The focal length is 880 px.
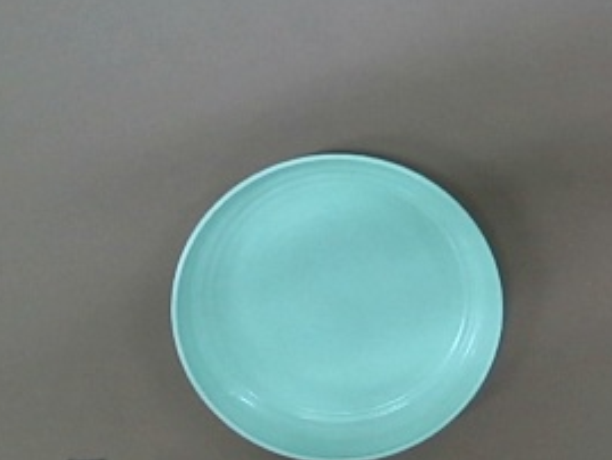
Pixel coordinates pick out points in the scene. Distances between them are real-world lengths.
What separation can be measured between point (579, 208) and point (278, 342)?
0.673 ft

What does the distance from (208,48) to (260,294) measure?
153mm

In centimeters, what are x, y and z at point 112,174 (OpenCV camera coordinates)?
(-11.4, -3.4, 54.8)

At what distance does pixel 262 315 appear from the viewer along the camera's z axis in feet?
1.843

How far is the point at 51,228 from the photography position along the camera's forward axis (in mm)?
561

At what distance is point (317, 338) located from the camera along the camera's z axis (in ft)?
1.852

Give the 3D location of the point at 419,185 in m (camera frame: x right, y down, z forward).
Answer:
(0.067, -0.026, 0.517)

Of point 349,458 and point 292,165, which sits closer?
point 292,165

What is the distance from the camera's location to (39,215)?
0.559 meters

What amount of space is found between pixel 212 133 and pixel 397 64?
117mm

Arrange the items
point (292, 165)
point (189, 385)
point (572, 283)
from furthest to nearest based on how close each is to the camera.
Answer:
1. point (189, 385)
2. point (572, 283)
3. point (292, 165)

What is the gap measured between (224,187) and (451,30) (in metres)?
0.166

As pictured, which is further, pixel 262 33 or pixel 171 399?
pixel 171 399

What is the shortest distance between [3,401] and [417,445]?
264 millimetres

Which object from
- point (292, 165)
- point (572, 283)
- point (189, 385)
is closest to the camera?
point (292, 165)

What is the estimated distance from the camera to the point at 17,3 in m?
0.522

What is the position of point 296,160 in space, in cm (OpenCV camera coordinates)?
(-0.4, -4.0, 51.0)

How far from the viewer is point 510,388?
1.876 ft

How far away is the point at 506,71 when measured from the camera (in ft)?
1.681

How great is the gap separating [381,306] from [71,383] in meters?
0.201

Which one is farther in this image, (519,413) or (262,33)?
(519,413)

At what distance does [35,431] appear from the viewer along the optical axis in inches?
23.69

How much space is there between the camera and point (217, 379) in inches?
22.28
